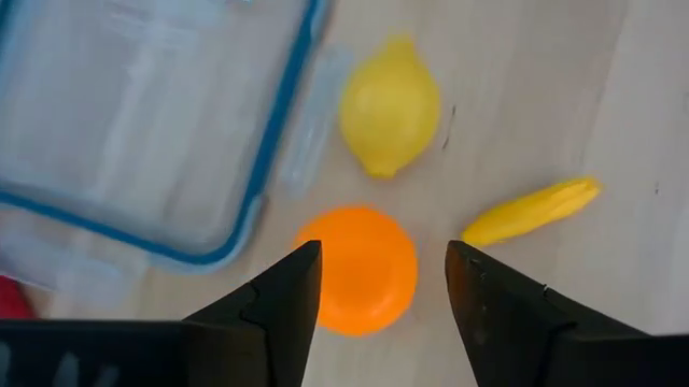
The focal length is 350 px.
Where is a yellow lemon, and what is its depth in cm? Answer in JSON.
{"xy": [390, 102], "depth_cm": 13.1}
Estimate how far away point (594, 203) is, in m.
0.163
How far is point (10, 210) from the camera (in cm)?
16.2
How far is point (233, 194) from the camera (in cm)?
16.0
